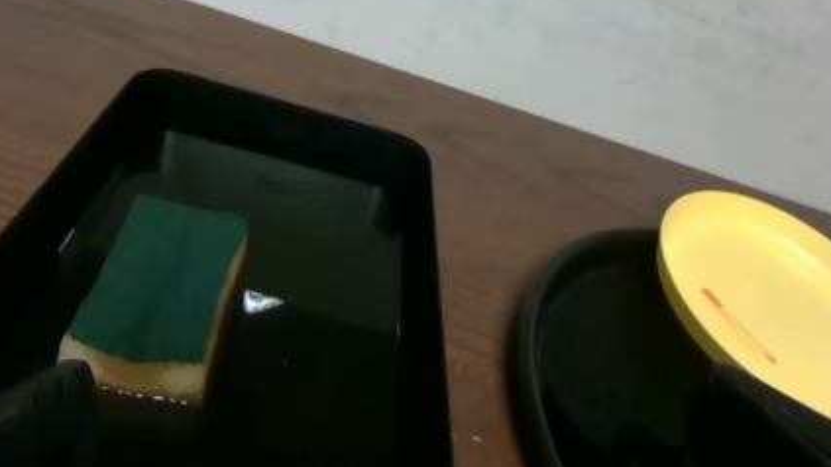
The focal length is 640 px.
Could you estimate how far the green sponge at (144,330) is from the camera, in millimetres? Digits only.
253

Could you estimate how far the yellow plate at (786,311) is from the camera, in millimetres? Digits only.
438

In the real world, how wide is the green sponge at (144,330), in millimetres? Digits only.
54

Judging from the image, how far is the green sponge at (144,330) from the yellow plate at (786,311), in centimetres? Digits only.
41.5

